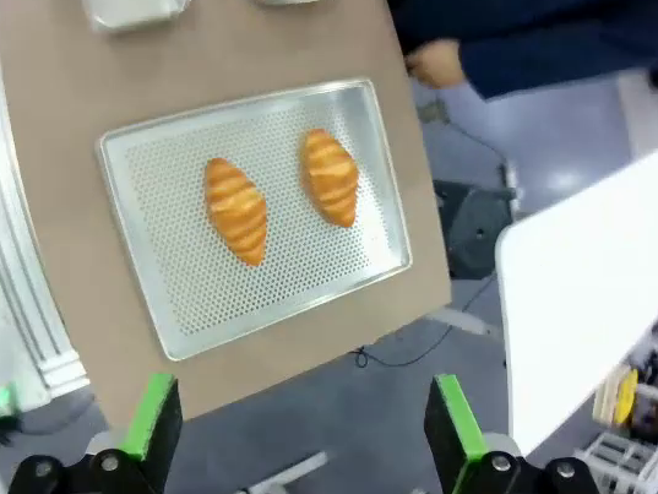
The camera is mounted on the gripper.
**From the viewpoint of this shot, is the tray near column 195, row 308 under 93 centimeters away?
A) No
B) Yes**
B

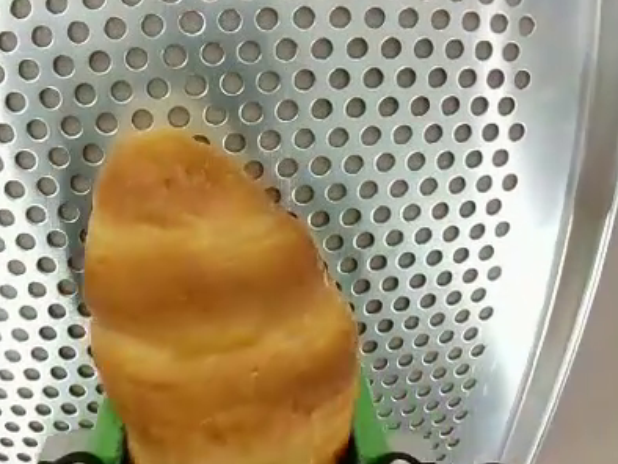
**From the viewpoint of this shot, is the bread near column 212, row 340 under 4 centimeters away?
A) Yes
B) No**
B

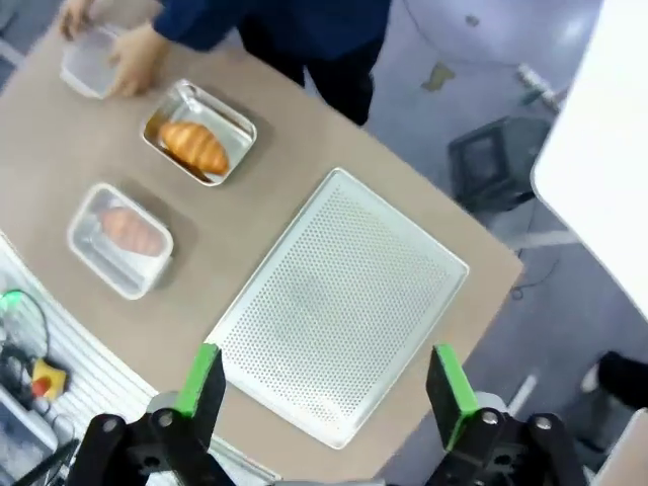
**From the viewpoint of this shot, is the point at column 554, row 33 under 360 centimeters away?
A) No
B) Yes**
B

